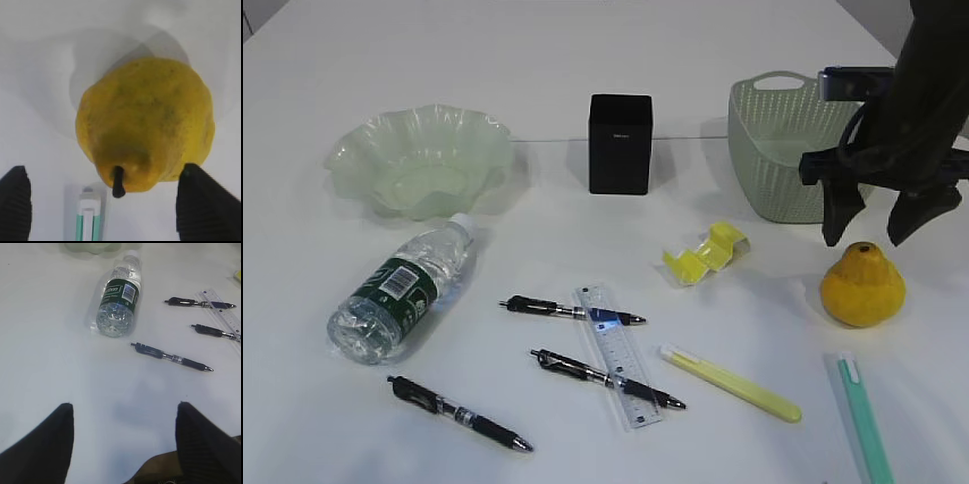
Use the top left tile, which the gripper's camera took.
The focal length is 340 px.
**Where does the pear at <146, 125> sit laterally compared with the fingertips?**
Right 0.020 metres.

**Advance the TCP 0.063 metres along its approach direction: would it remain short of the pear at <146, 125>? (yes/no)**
No.

